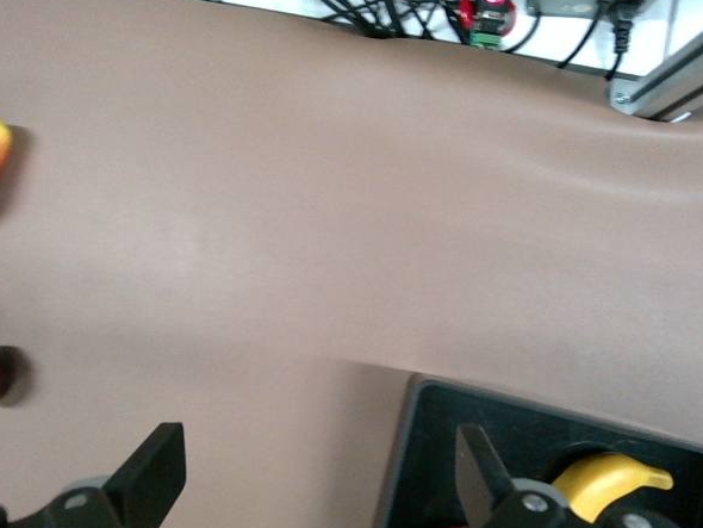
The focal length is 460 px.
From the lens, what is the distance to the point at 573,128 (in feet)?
1.537

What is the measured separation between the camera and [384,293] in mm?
460

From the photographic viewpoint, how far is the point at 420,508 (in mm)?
442

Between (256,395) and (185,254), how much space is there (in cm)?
15.8

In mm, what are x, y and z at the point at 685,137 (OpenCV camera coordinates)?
(337, -127, 466)

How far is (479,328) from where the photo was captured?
456mm

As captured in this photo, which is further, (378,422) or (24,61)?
(24,61)

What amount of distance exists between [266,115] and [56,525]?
1.420 feet

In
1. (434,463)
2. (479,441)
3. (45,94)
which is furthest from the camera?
(45,94)

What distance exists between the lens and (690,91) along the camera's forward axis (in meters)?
0.397

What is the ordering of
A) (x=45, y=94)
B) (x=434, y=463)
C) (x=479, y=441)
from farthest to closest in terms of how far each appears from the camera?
(x=45, y=94), (x=434, y=463), (x=479, y=441)

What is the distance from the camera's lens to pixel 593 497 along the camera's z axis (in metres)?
0.400

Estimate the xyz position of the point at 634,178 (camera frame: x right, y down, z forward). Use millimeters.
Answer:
(284, -86, 464)

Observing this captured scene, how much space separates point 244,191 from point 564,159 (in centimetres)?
32.4

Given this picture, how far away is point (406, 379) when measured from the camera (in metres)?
0.453

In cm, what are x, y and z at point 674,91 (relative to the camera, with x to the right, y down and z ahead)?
(28.2, -15.1, 40.4)

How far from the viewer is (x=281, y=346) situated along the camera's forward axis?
45.7 cm

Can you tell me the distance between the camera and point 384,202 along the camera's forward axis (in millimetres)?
466

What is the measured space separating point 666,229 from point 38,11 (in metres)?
0.684

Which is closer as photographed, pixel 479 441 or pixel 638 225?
pixel 479 441

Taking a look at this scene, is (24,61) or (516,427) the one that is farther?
(24,61)

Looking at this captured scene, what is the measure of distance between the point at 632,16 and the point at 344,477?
53.4 centimetres

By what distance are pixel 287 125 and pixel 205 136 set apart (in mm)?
85
